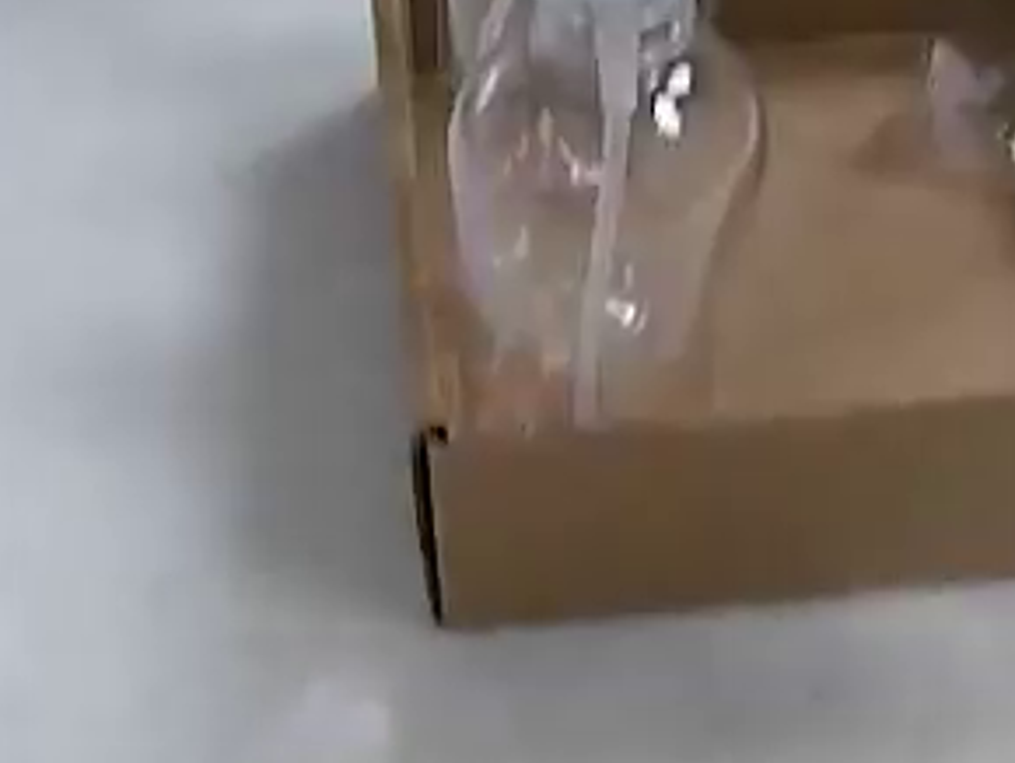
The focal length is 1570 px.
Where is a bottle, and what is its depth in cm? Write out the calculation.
Pixel: (607, 138)
Edges: (481, 56), (736, 56)
Apparent span = 736 - 481 = 255 px
Real span ≈ 3.4 cm
Distance from the camera = focal length · real span / apparent span = 1570 · 3.4 / 255 = 20.9 cm
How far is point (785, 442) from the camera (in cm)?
22.8
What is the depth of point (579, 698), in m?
0.257
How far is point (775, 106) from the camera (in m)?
0.335
